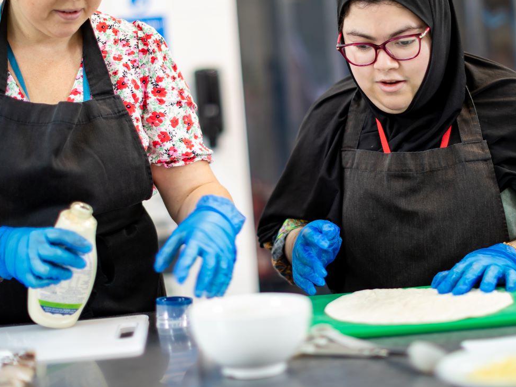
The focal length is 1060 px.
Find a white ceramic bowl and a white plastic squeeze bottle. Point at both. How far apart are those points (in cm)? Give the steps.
White ceramic bowl: at (251, 331), depth ≈ 126.5 cm
White plastic squeeze bottle: at (74, 287), depth ≈ 156.1 cm
Difference in the image plane ≈ 26.4 cm
Depth difference = 156.1 - 126.5 = 29.6 cm
Straight-line distance = sqrt(difference in the image plane^2 + depth difference^2) = sqrt(26.4^2 + 29.6^2) = 39.7 cm
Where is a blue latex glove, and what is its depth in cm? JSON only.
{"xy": [205, 244], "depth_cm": 157.8}
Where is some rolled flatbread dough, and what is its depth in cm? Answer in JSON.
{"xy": [414, 306], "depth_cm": 153.8}
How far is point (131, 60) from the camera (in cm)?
180.4
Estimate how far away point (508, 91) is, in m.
1.885
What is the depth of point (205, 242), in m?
1.582
